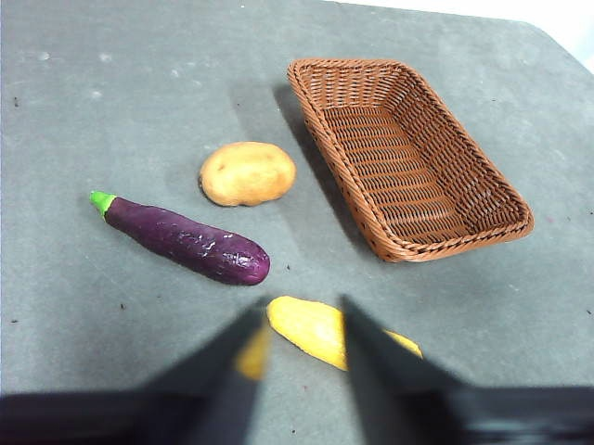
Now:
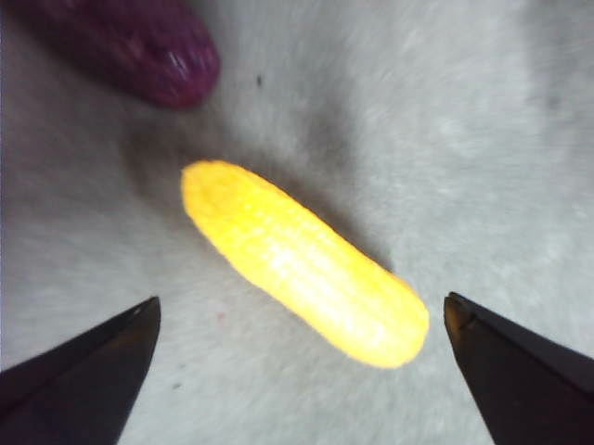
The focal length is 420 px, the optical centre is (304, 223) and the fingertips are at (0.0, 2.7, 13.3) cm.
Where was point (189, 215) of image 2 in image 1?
[274, 325]
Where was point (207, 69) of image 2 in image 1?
[265, 260]
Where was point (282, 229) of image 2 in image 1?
[316, 314]
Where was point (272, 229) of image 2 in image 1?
[311, 316]
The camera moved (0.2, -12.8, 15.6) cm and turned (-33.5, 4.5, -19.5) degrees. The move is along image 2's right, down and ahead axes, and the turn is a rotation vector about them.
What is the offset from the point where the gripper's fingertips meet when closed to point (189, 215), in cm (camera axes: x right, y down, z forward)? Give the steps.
Match in image 1: (274, 325)
Lens distortion: small
Corrected for the turn = (274, 325) rotated by (33.5, -4.5, 19.5) degrees = (248, 53)
Disparity in y = 53 - 215 = -162 px
Pixels from centre = 53 - 223 = -170 px
Depth = (focal length * move down - pixels from centre * move ahead) / disparity = (420 * (-12.8) - (-170) * 15.6) / (-162) = (-5376 - (-2652)) / (-162) = -2724 / (-162) = 16.8 cm
Right of the camera = (x - centre x) * depth / focal length = (189 - 304) * 16.8 / 420 = -4.6 cm
Down from the camera = (y - centre y) * depth / focal length = (215 - 223) * 16.8 / 420 = -0.3 cm
From the fingertips = (right, down, depth) - fingertips = (-4.6, -0.3, 16.8) - (0.0, 2.7, 13.3) = (-4.6, -3.0, 3.5) cm
If I closed now, would that point be between the fingertips? no
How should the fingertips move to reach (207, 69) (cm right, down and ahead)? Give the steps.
Match in image 1: (265, 260)
Lens distortion: small
Corrected for the turn = (265, 260) rotated by (33.5, -4.5, 19.5) degrees = (258, -26)
Disparity in y = -26 - 69 = -95 px
Pixels from centre = -26 - 223 = -249 px
Depth = (focal length * move down - pixels from centre * move ahead) / disparity = (420 * (-12.8) - (-249) * 15.6) / (-95) = (-5376 - (-3884.4)) / (-95) = -1491.6 / (-95) = 15.7 cm
Right of the camera = (x - centre x) * depth / focal length = (207 - 304) * 15.7 / 420 = -3.6 cm
Down from the camera = (y - centre y) * depth / focal length = (69 - 223) * 15.7 / 420 = -5.8 cm
From the fingertips = (right, down, depth) - fingertips = (-3.6, -5.8, 15.7) - (0.0, 2.7, 13.3) = (-3.6, -8.5, 2.4) cm
If I closed now, would that point be between the fingertips? no
